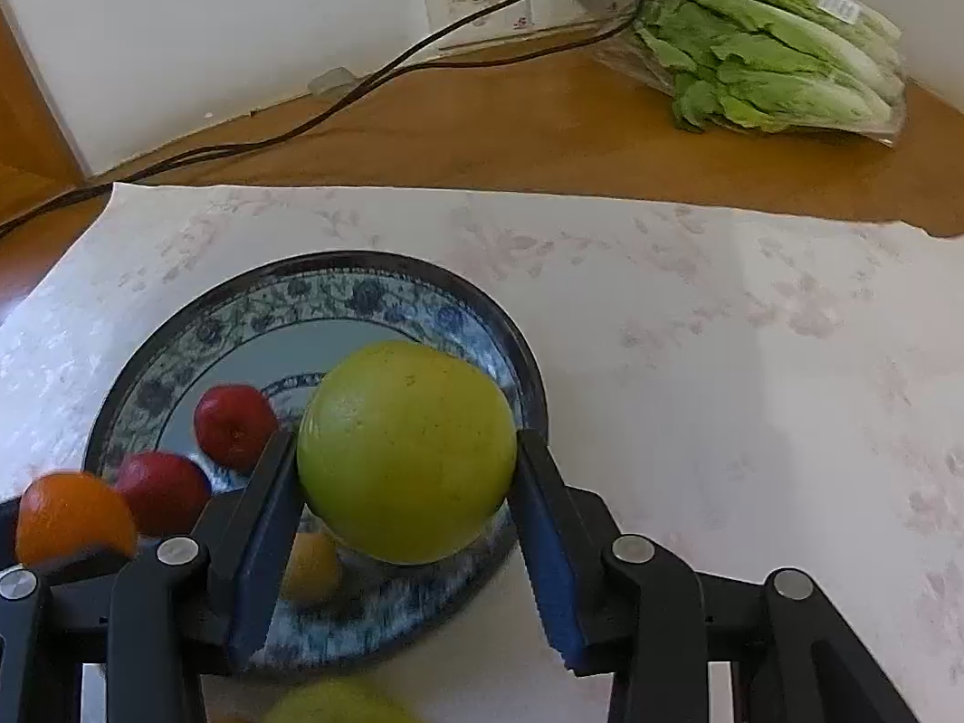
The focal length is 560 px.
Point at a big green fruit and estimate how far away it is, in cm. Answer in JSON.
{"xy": [409, 450], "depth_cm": 9.6}
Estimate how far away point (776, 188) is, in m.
0.257
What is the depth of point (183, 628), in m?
0.063
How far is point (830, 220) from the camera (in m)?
0.230
